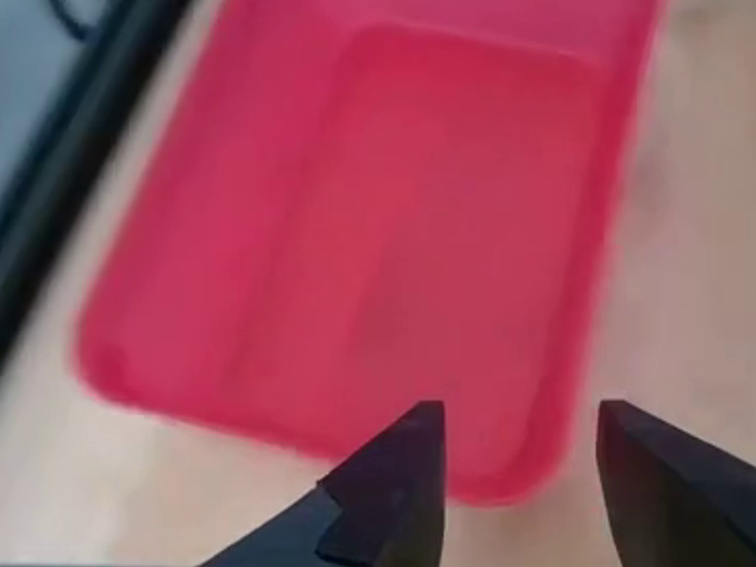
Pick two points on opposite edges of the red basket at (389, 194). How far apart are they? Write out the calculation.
True size ≈ 14.1 cm
Edges: (163, 138), (607, 234)
Size in pixels = sqrt((607 - 163)^2 + (234 - 138)^2) = 454 px
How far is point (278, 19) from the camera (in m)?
0.217
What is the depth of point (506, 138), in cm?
24.7
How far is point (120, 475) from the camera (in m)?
0.219
